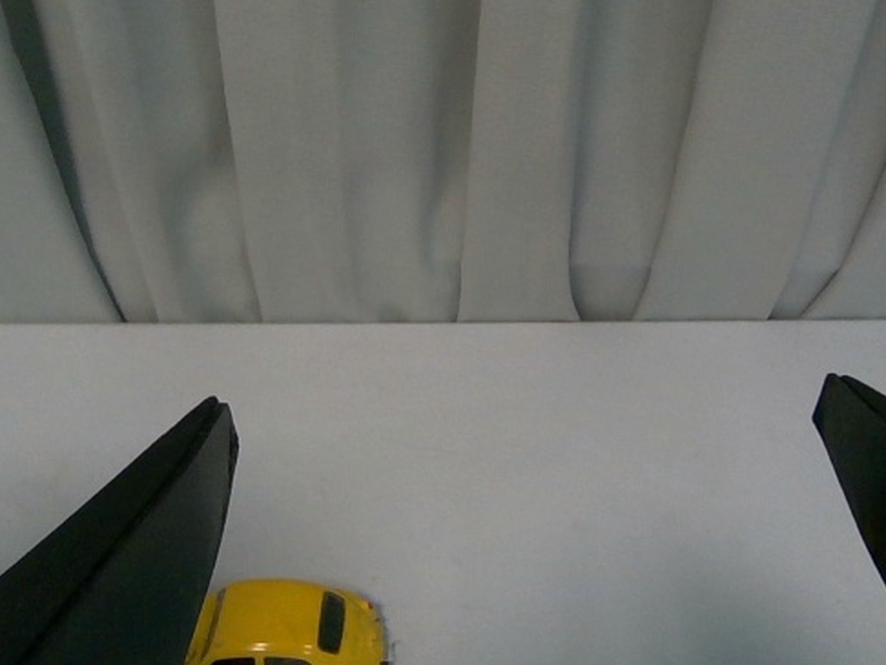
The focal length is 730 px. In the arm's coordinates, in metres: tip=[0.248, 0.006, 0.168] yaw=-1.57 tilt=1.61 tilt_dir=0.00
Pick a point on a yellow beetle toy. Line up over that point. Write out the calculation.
Yellow beetle toy: pixel (287, 625)
Going straight down, the gripper lands: below the image
Offset right in the image: about -0.076 m
Offset up in the image: about 0.120 m
Image right, in the arm's axes = (cos(yaw), sin(yaw)) = (cos(-1.57), sin(-1.57)) = (0.001, -1.000)
Image up, in the arm's axes = (-sin(yaw), cos(yaw)) = (1.000, 0.001)
Move = offset right * image right + offset up * image up = -0.076 * (0.001, -1.000) + 0.120 * (1.000, 0.001) = (0.120, 0.076) m
Target = tip + move = (0.248, 0.006) + (0.120, 0.076) = (0.368, 0.082) m
Distance to move = sqrt(0.120^2 + 0.076^2) = 0.142 m
Lined up before the move (within 0.02 m)? 0.142 >= 0.02, so no
